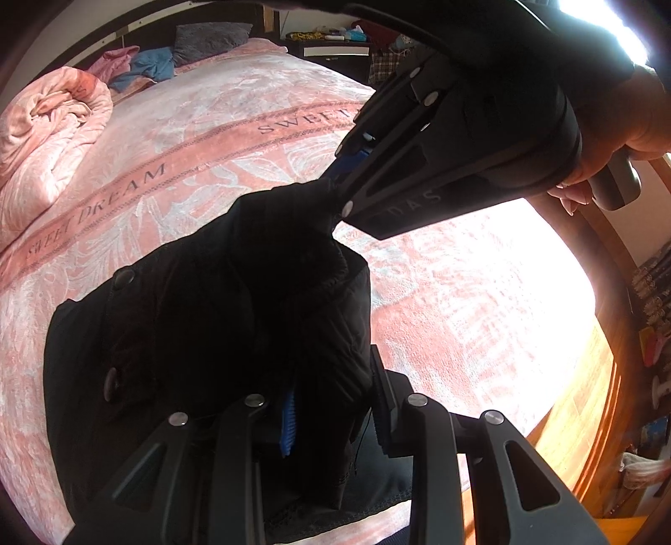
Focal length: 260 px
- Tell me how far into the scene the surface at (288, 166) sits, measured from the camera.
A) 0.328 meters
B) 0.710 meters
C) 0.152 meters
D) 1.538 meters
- A
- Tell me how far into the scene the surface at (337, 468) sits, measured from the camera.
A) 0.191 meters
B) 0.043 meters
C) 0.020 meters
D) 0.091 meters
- D
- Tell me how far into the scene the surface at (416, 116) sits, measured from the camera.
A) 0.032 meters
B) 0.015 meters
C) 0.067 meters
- C
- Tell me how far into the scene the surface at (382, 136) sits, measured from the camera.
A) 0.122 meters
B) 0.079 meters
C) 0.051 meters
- A
